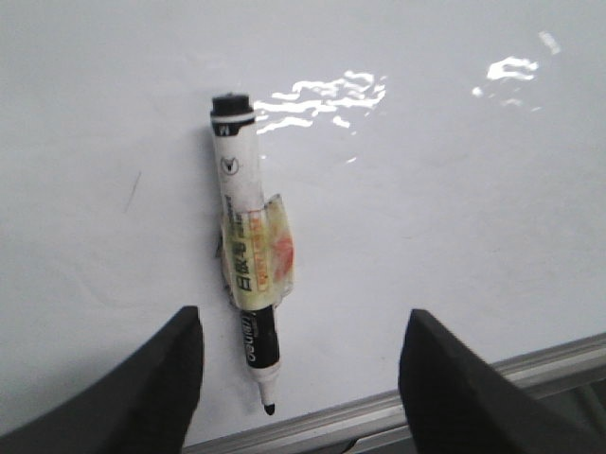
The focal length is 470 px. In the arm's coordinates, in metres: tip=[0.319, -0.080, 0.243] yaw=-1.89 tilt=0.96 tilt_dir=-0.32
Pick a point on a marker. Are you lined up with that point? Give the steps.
Marker: at (253, 267)
Going straight down, the gripper lands at: (287, 434)
Error right in the picture ≈ -0.017 m
Error up in the picture ≈ 0.043 m
Picture right, in the arm's axes = (cos(yaw), sin(yaw)) = (cos(-1.89), sin(-1.89)) = (-0.314, -0.949)
Picture up, in the arm's axes = (-sin(yaw), cos(yaw)) = (0.949, -0.314)
Move = error right · picture right + error up · picture up = -0.017 · (-0.314, -0.949) + 0.043 · (0.949, -0.314) = (0.046, 0.003) m
Target = tip + move = (0.319, -0.080) + (0.046, 0.003) = (0.365, -0.077) m
Distance to move = √(0.046² + 0.003²) = 0.046 m
Lined up (within 0.02 m)? 0.046 ≥ 0.02, so no
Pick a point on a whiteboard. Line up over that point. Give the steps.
Whiteboard: at (432, 137)
Going straight down, the gripper lands at: (287, 434)
Error right in the picture ≈ 0.057 m
Error up in the picture ≈ 0.104 m
Picture right, in the arm's axes = (cos(yaw), sin(yaw)) = (cos(-1.89), sin(-1.89)) = (-0.314, -0.949)
Picture up, in the arm's axes = (-sin(yaw), cos(yaw)) = (0.949, -0.314)
Move = error right · picture right + error up · picture up = 0.057 · (-0.314, -0.949) + 0.104 · (0.949, -0.314) = (0.081, -0.087) m
Target = tip + move = (0.319, -0.080) + (0.081, -0.087) = (0.400, -0.167) m
Distance to move = √(0.081² + (-0.087)²) = 0.119 m
Already lined up (within 0.02 m)? 0.119 ≥ 0.02, so no
